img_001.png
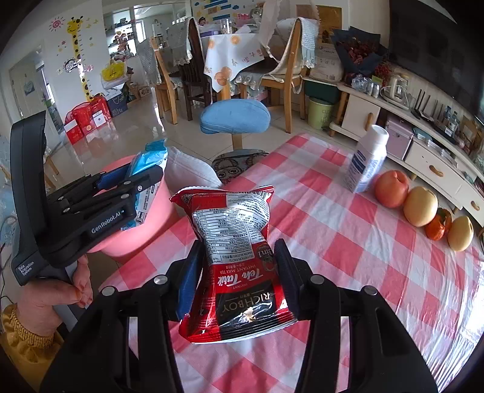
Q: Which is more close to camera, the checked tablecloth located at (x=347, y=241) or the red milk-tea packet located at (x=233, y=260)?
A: red milk-tea packet
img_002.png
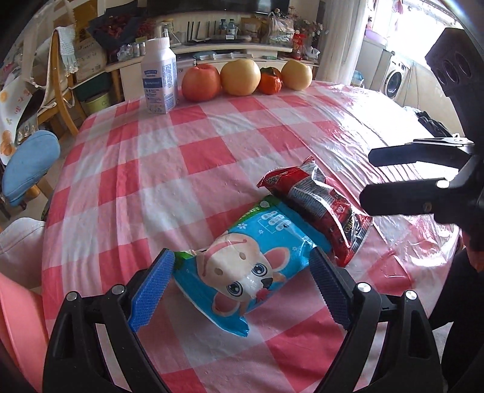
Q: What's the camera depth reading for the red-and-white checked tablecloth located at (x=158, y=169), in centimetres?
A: 19.4
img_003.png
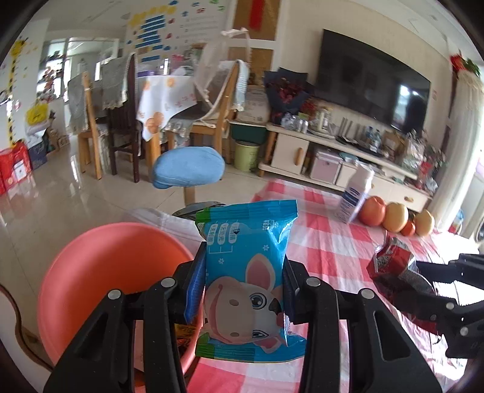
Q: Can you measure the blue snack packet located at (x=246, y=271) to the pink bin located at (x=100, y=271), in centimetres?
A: 24.5
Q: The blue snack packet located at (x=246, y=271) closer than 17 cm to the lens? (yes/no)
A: yes
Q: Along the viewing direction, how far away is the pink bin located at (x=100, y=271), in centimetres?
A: 19.8
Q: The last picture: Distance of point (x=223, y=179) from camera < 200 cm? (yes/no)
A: yes
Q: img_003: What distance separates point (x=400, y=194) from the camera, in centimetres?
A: 124.1
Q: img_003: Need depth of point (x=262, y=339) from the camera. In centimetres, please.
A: 7.9
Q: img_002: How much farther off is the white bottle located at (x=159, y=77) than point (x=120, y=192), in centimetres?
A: 4.9
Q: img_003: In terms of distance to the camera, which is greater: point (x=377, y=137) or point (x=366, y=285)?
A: point (x=377, y=137)
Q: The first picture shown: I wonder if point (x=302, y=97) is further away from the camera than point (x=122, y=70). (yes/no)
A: no
